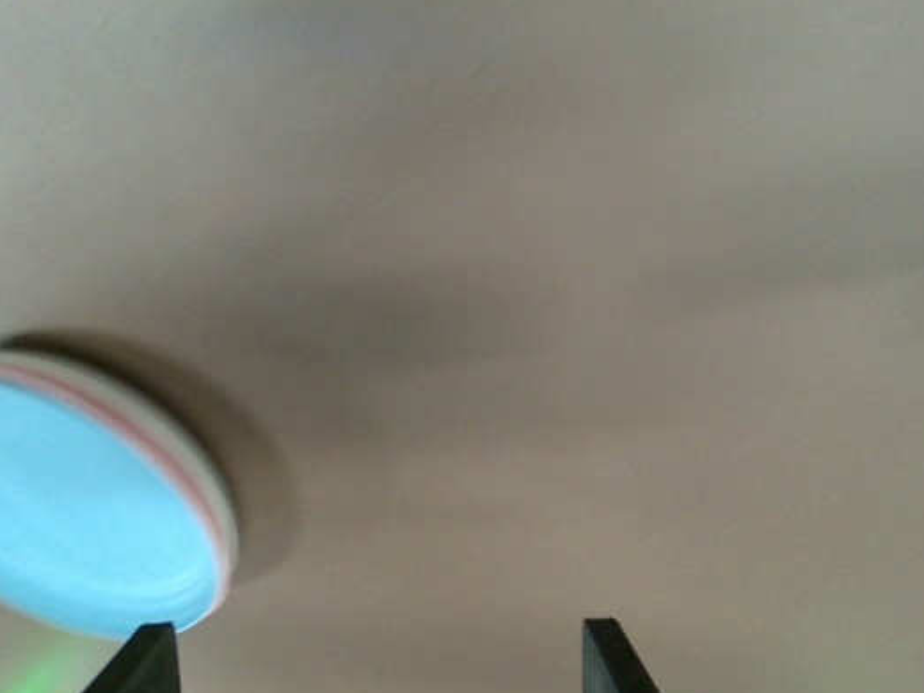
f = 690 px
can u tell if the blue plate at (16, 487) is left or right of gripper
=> Easy: left.
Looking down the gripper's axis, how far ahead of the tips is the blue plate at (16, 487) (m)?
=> Close to 0.246 meters.
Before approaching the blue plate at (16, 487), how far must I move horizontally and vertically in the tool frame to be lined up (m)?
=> Go 0.235 meters to the left and 0.034 meters down.
